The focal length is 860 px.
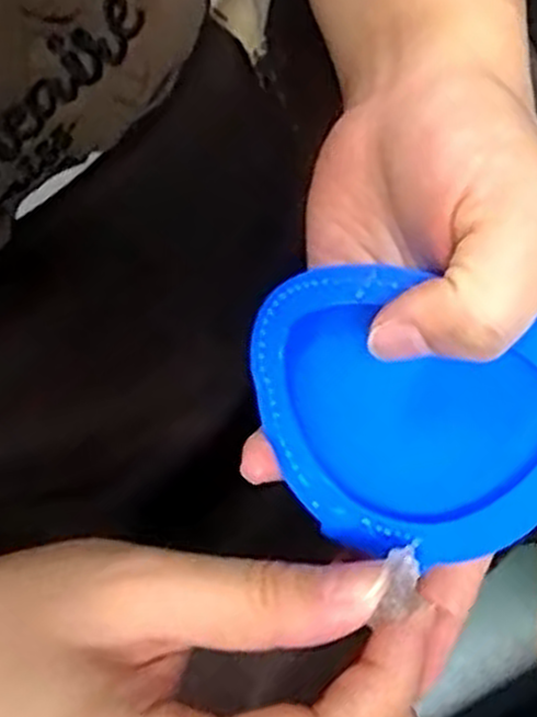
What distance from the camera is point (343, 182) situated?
23.2cm

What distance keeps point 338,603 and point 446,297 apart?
0.233 ft

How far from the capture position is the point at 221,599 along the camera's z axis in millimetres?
191

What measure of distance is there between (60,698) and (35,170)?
0.143 meters

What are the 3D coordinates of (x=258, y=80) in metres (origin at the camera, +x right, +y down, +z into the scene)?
(-0.002, -0.105, 0.341)

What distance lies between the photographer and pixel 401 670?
7.01 inches

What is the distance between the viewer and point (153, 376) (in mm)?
360

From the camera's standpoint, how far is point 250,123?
0.343m

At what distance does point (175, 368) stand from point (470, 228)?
0.194 metres

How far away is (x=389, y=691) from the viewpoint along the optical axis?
0.175 m

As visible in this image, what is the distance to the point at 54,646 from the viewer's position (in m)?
0.184

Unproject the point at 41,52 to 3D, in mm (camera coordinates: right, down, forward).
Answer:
(-51, -71, 219)

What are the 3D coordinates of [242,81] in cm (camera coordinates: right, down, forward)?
(-0.7, -10.4, 34.0)

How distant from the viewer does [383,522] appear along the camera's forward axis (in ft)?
0.699

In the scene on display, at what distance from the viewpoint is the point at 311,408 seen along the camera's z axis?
23.0cm
